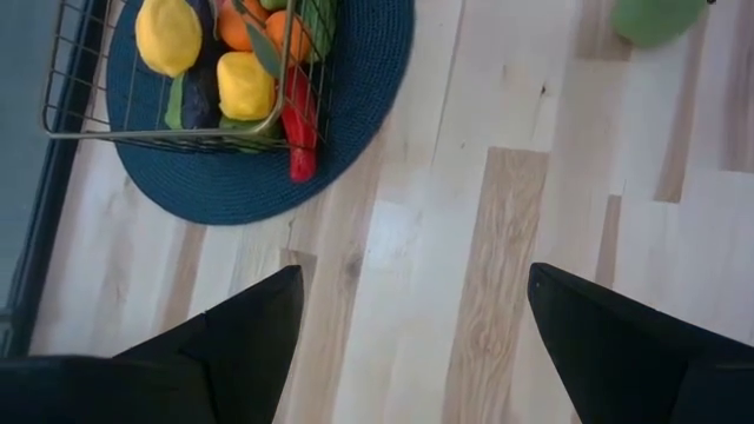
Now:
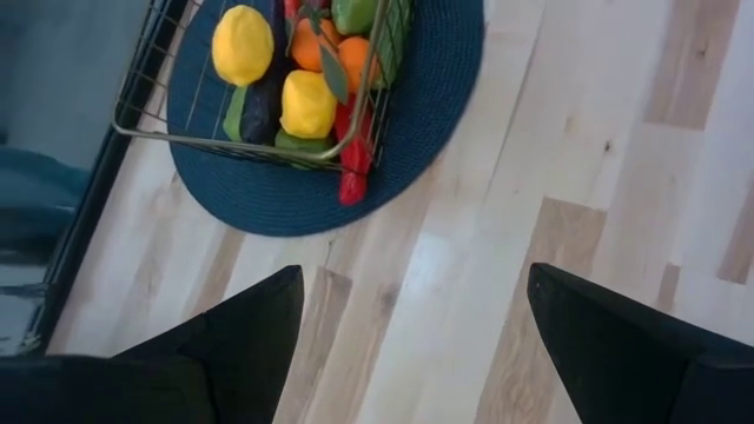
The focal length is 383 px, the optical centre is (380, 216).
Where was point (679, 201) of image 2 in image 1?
[614, 134]
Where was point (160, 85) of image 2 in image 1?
[99, 88]
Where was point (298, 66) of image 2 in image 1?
[229, 48]
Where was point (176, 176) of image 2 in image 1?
[127, 179]
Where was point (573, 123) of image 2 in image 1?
[508, 70]
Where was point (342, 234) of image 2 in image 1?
[300, 213]
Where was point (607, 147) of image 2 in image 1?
[543, 90]
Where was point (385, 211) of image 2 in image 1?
[339, 184]
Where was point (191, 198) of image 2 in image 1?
[146, 199]
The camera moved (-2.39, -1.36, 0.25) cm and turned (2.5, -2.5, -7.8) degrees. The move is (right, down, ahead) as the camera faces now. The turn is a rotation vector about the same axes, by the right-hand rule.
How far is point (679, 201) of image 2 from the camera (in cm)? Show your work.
Same point in image 1: (614, 134)
Lens distortion: small
Without the rotation = (614, 134) rotated by (-2.5, 2.5, 7.8) degrees = (644, 183)
Shift in x = 644 - 679 = -35 px
Pixels from centre = 644 - 380 = 264 px
Depth = (focal length × move right - pixels from centre × move ahead) / shift = (383 × (-2.39) - 264 × 0.25) / (-35) = (-915.37 - 66) / (-35) = -981.37 / (-35) = 28.0 cm
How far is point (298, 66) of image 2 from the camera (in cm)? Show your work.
Same point in image 1: (229, 48)
Lens distortion: small
Without the rotation = (229, 48) rotated by (-2.5, 2.5, 7.8) degrees = (273, 53)
Shift in x = 273 - 298 = -25 px
Pixels from centre = 273 - 380 = -107 px
Depth = (focal length × move right - pixels from centre × move ahead) / shift = (383 × (-2.39) - (-107) × 0.25) / (-25) = (-915.37 - (-26.75)) / (-25) = -888.62 / (-25) = 35.5 cm
